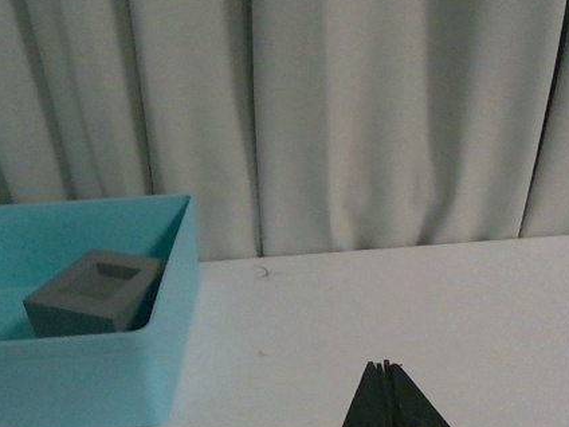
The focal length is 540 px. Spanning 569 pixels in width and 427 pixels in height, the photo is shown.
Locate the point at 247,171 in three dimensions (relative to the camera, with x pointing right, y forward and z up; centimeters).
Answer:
(-4.0, 60.1, 4.6)

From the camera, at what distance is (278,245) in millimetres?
648

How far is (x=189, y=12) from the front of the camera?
1.675ft

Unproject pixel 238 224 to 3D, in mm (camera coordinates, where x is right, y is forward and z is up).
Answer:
(-53, 633, -14)

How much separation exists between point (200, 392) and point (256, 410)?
0.06 m

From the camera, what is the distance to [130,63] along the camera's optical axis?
545 mm

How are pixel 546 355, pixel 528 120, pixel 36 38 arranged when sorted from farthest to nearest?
pixel 528 120 → pixel 36 38 → pixel 546 355

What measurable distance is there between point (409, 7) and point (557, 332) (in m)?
0.35

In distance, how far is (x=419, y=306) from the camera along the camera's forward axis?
546mm

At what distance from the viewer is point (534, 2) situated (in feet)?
1.68

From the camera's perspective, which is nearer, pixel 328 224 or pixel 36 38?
pixel 36 38

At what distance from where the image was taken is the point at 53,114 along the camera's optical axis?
580mm

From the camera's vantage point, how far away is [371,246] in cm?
66.0

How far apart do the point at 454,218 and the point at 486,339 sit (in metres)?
0.19

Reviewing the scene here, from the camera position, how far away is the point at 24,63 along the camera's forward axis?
21.37 inches

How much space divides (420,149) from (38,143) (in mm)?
409

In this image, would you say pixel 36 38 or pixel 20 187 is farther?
pixel 20 187

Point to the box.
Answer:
(51, 356)
